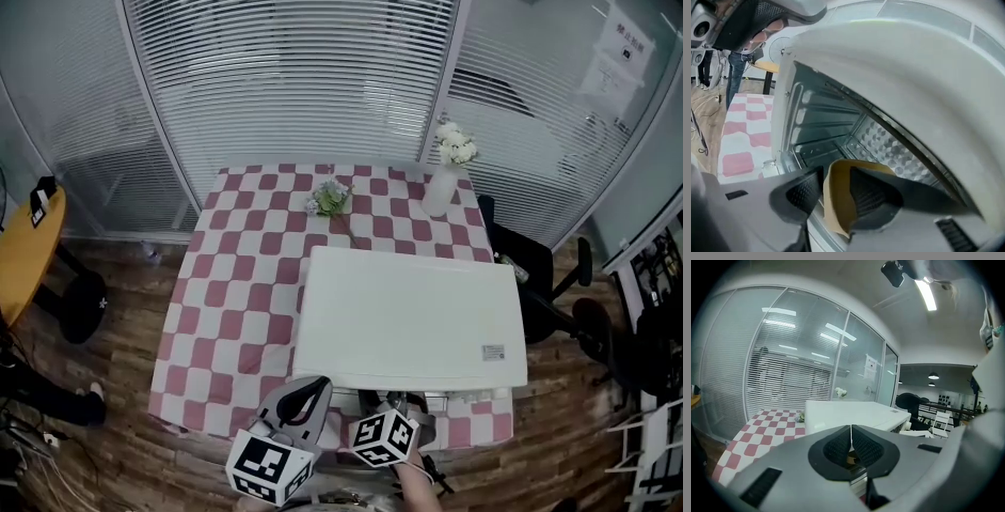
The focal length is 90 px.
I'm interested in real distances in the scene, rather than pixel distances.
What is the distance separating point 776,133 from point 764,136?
0.163 m

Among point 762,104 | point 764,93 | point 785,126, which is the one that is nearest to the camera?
point 785,126

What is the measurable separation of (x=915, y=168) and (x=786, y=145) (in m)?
0.319

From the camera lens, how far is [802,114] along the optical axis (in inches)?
5.24

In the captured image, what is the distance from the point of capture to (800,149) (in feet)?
0.605

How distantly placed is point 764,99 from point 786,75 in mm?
441

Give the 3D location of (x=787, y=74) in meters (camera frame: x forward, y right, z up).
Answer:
(0.084, -0.071, 0.063)

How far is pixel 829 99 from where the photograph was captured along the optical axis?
155 millimetres

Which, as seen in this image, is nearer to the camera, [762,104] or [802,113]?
[802,113]

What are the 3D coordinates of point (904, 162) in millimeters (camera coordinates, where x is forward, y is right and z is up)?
(226, 162, -102)

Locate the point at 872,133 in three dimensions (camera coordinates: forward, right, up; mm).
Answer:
(283, 77, -25)

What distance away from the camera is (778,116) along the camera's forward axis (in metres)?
0.110

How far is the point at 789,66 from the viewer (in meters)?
0.081

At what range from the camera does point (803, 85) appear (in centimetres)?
10.5

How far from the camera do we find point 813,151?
223 mm

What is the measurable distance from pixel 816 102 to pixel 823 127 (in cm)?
7.1

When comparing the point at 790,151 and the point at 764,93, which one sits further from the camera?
the point at 764,93

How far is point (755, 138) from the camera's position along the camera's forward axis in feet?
0.608

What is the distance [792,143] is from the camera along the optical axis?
15.5cm

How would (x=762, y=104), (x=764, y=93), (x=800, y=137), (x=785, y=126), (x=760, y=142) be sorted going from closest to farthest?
(x=785, y=126), (x=800, y=137), (x=760, y=142), (x=762, y=104), (x=764, y=93)

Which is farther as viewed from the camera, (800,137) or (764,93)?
(764,93)

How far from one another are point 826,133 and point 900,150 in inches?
8.17

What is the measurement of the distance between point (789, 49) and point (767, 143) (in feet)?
0.829
